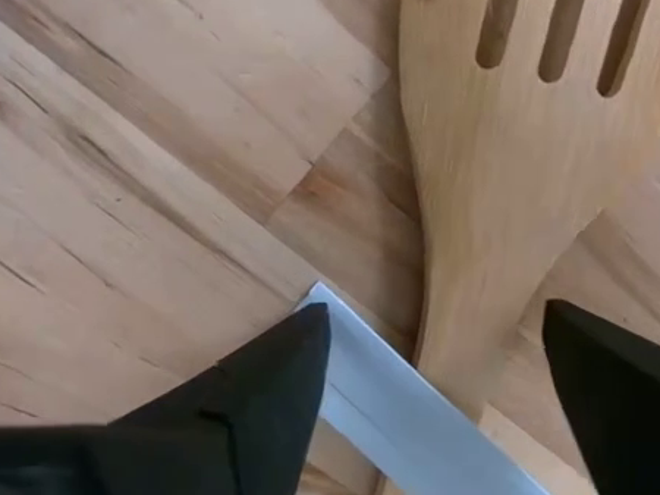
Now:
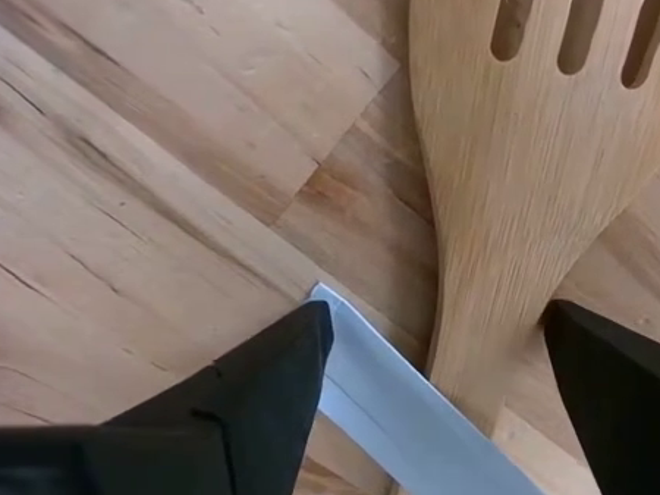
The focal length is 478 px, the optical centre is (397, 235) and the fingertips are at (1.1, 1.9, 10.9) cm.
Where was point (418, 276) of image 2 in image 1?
[404, 272]
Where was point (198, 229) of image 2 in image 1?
[192, 226]
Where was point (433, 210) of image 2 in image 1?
[420, 210]
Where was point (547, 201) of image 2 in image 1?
[529, 203]
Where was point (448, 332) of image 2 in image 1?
[434, 329]
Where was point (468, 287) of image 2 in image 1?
[454, 284]
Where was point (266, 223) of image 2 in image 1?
[258, 221]
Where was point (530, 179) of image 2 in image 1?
[513, 182]
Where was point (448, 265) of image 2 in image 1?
[433, 262]
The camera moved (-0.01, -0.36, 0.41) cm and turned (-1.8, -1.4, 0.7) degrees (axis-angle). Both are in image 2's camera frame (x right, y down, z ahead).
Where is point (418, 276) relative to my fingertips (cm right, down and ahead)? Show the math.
Match in image 1: (404, 272)
Lens distortion: small
Without the rotation = (404, 272) rotated by (1.8, 1.4, -0.7) degrees = (416, 257)
Parallax in y = 257 - 276 = -19 px
Pixels from centre = 257 - 235 = 22 px
Depth = (focal length * move down - pixels from centre * move ahead) / parallax = (478 * (-0.36) - 22 * 0.41) / (-19) = (-172.08 - 9.02) / (-19) = -181.1 / (-19) = 9.5 cm
Right of the camera = (x - centre x) * depth / focal length = (418 - 397) * 9.5 / 478 = 0.4 cm
Down from the camera = (y - centre y) * depth / focal length = (276 - 235) * 9.5 / 478 = 0.8 cm
Offset = (right, down, depth) - fingertips = (0.4, 0.8, 9.5) - (1.1, 1.9, 10.9) = (-0.7, -1.1, -1.4) cm
Between the fingers? maybe
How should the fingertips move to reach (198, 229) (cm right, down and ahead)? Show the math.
Match in image 1: (192, 226)
Lens distortion: small, but the parallax is too slight for a reliable depth
Depth by eye ~ 10.0 cm
Right of the camera = (x - centre x) * depth / focal length = (198 - 397) * 10.0 / 478 = -4.2 cm
Down from the camera = (y - centre y) * depth / focal length = (229 - 235) * 10.0 / 478 = -0.1 cm
Offset = (right, down, depth) - fingertips = (-4.2, -0.1, 10.0) - (1.1, 1.9, 10.9) = (-5.3, -2.0, -0.9) cm
Between the fingers? no
